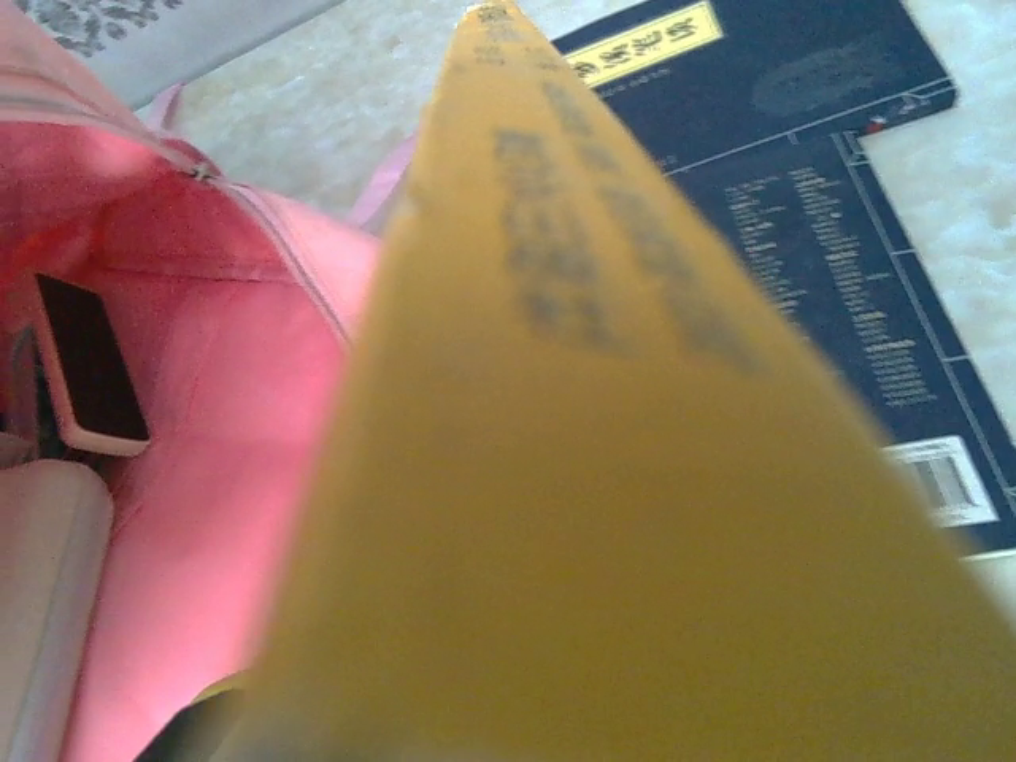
- Quick check: width of the barcode seen at (940,467), in cm? Reply in plain English.
- Approximately 1.9 centimetres.
- Can you estimate how long the barcode seen at (940,467) is, in cm? Reply in plain English.
- Looks like 2.9 centimetres.
- Estimate how far from the lens the barcode seen at (940,467) is. I need it in cm. Reply in plain English.
- Looks like 21.0 centimetres.
